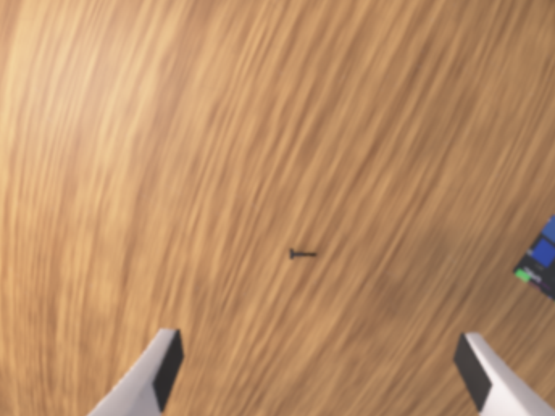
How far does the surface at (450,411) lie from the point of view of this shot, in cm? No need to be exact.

30 centimeters

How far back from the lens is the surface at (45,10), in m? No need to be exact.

0.20 meters

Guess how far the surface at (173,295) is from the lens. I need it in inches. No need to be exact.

11 inches

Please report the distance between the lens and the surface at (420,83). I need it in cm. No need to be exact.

21 centimeters

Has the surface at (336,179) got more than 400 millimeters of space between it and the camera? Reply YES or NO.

NO

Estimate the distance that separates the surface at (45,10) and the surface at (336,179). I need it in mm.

223 millimeters

